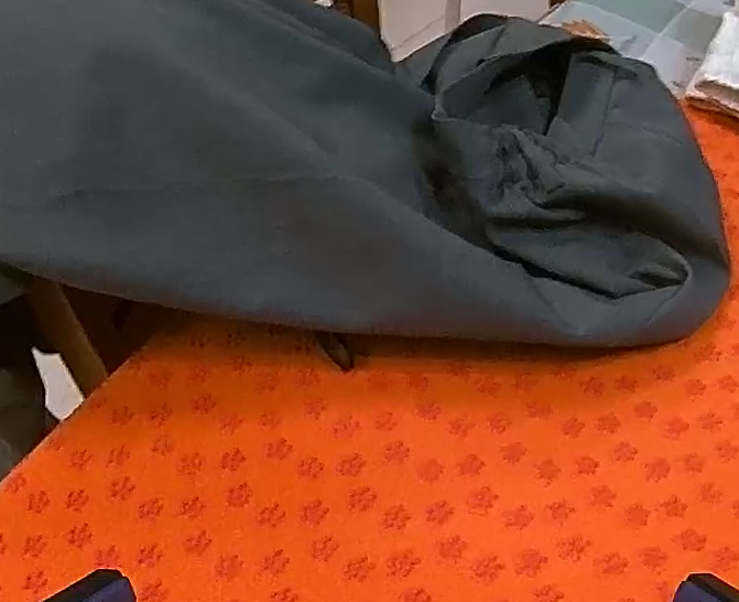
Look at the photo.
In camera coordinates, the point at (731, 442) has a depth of 0.386m.
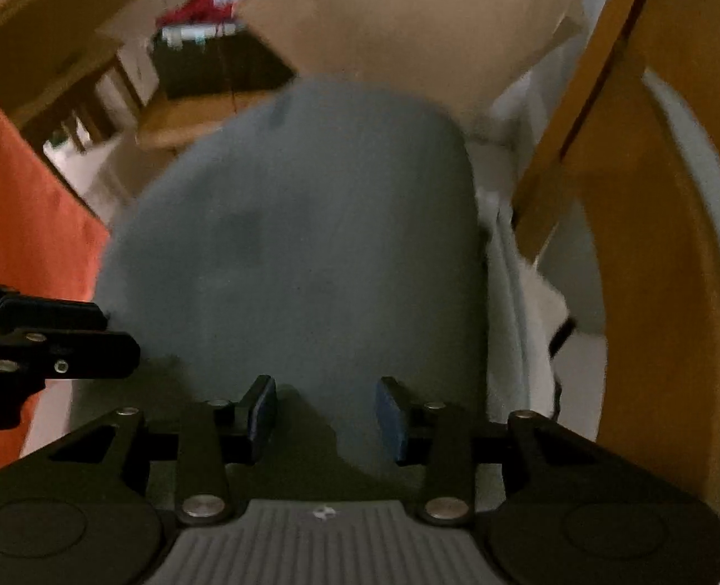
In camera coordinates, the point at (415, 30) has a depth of 0.326m.
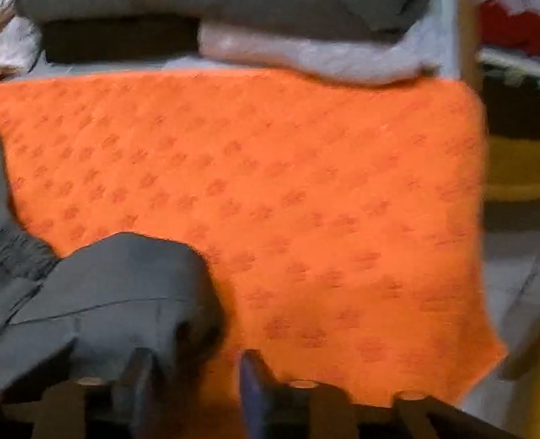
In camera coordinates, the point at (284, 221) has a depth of 0.255m.
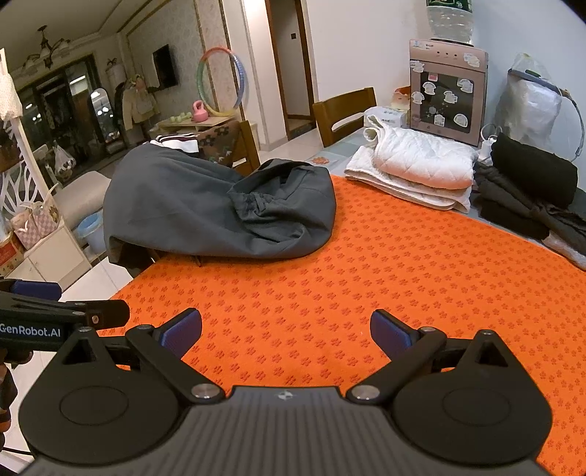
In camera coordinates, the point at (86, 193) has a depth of 1.985m.
